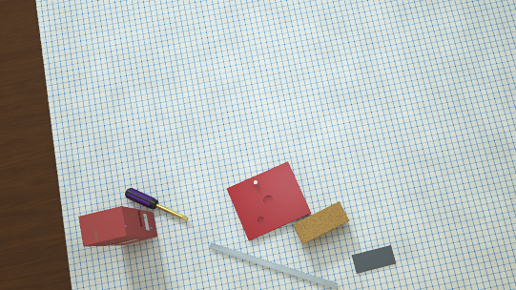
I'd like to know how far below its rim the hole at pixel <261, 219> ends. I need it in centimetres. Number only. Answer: 0.5
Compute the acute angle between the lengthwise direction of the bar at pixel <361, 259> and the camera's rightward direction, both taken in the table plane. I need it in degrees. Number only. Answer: 13
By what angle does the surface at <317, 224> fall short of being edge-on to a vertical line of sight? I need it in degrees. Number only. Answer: 90
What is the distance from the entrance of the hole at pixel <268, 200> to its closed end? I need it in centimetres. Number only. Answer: 0.6
